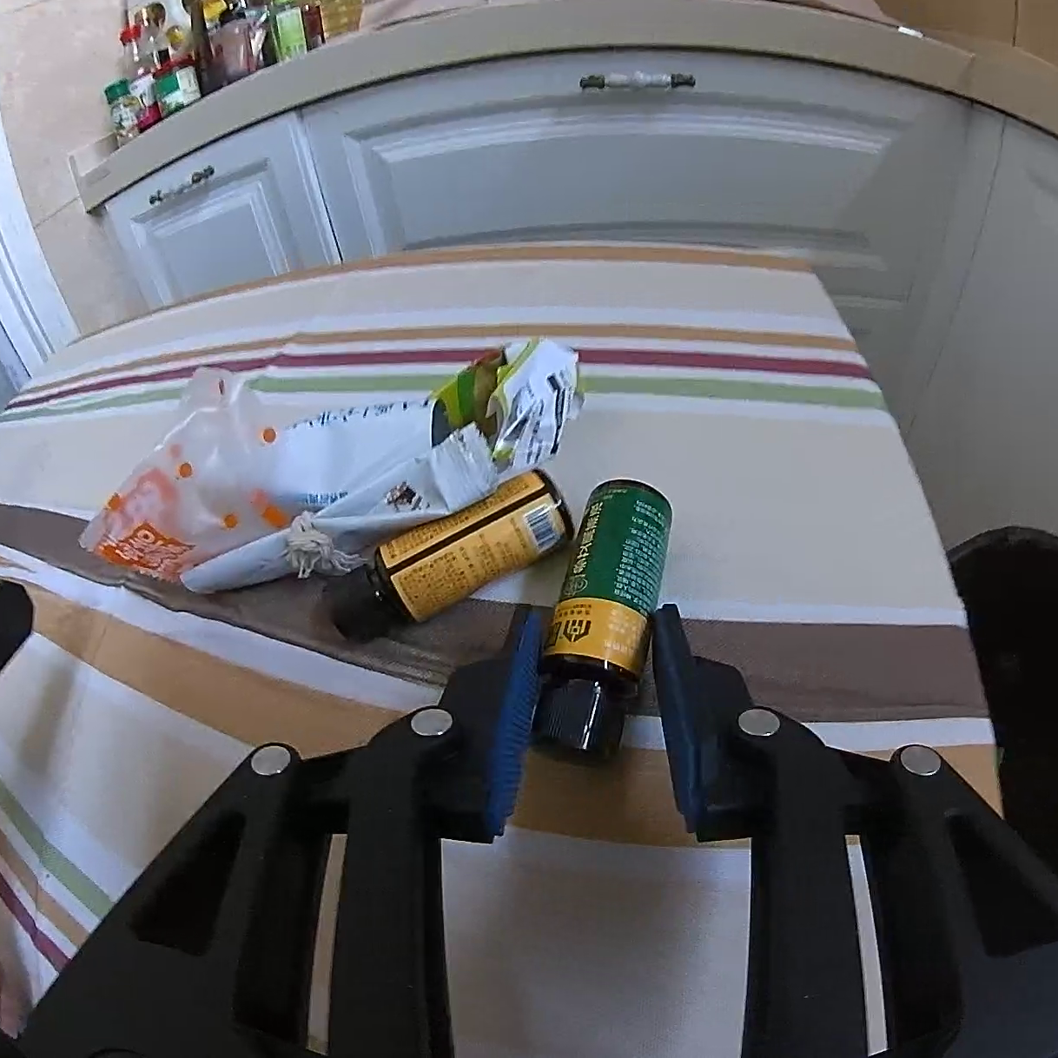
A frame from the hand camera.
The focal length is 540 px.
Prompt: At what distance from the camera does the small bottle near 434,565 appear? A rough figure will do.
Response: 13 cm.

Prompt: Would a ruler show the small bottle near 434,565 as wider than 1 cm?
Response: Yes.

